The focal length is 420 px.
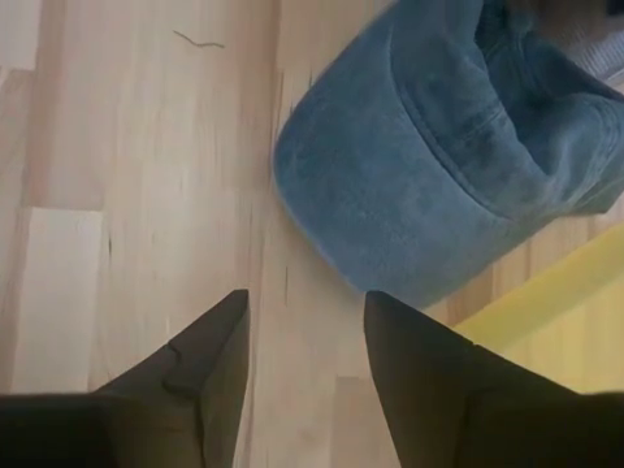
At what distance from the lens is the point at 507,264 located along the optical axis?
268mm

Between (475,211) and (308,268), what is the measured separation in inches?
3.71

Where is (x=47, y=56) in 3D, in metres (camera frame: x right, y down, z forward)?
(-0.153, -0.103, 0.229)

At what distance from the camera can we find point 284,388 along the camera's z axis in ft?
0.792

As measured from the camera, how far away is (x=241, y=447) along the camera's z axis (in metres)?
0.235

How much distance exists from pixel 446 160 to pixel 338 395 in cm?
14.4

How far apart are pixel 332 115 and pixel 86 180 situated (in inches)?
5.59

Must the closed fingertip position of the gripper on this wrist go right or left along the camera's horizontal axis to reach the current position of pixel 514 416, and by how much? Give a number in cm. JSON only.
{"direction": "right", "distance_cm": 2.6}

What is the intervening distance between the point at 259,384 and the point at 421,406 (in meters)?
0.176

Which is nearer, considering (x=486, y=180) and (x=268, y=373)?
(x=486, y=180)

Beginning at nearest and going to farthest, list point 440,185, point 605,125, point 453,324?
point 440,185, point 605,125, point 453,324

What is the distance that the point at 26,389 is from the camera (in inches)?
8.56

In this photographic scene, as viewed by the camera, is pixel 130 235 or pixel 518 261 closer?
pixel 130 235

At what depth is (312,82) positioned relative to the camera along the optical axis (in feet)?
0.833

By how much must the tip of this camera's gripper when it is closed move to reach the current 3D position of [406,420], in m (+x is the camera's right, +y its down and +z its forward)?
(0.018, 0.018, -0.024)

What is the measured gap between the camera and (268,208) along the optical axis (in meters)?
0.246

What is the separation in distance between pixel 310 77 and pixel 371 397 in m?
0.193

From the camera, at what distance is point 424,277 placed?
22.0 cm

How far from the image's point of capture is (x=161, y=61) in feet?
0.787

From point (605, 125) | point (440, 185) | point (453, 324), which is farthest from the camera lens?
point (453, 324)

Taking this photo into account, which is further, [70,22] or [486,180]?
[70,22]

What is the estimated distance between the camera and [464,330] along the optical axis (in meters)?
0.252

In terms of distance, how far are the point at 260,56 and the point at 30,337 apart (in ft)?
0.683

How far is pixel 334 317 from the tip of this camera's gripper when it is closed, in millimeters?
143

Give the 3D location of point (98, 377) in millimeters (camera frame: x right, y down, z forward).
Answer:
(-120, 80, 224)

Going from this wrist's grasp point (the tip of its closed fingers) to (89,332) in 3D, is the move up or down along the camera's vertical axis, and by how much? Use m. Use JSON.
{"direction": "down", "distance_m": 0.036}

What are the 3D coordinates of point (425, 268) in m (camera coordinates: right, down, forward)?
(0.056, 0.017, 0.218)
